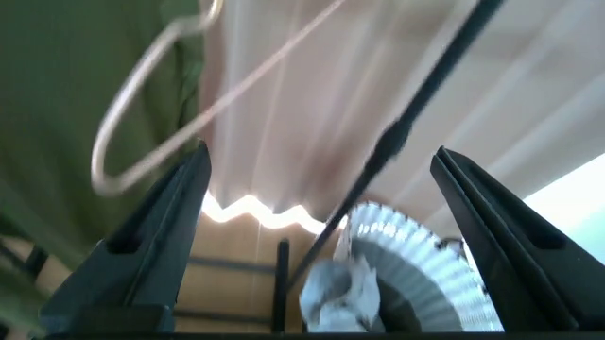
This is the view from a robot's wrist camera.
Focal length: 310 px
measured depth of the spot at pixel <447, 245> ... 754 mm.
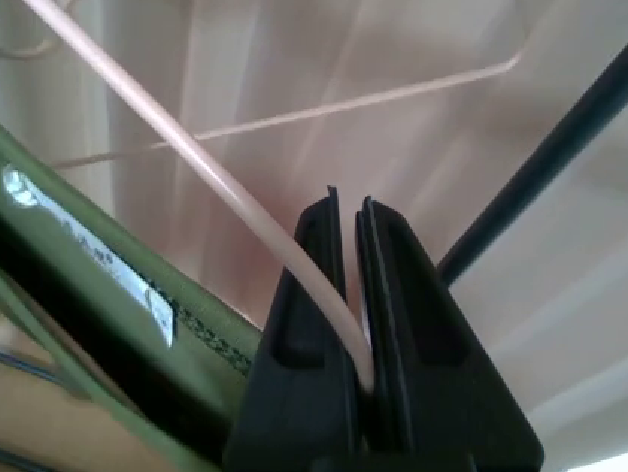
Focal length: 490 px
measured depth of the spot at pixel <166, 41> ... 624 mm.
